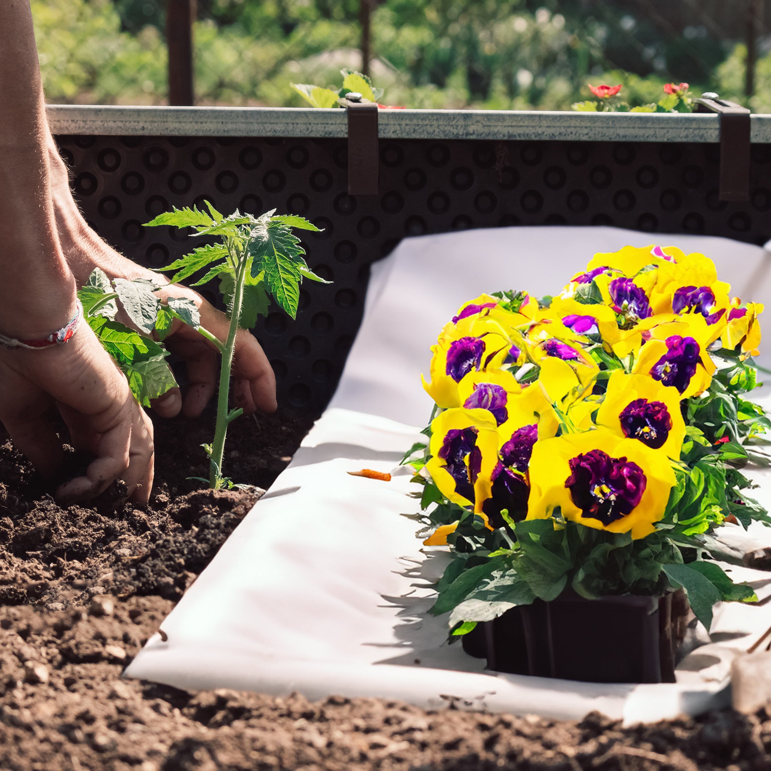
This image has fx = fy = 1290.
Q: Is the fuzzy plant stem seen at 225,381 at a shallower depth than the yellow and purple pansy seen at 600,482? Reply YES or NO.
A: NO
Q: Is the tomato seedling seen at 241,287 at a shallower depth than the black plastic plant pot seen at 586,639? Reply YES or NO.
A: NO
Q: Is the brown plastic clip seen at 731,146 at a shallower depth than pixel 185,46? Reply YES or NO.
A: YES
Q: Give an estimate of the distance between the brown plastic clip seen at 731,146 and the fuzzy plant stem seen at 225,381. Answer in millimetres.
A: 498 mm
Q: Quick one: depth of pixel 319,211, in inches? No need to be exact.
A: 43 in
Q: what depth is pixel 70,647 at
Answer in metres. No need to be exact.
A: 0.63 m
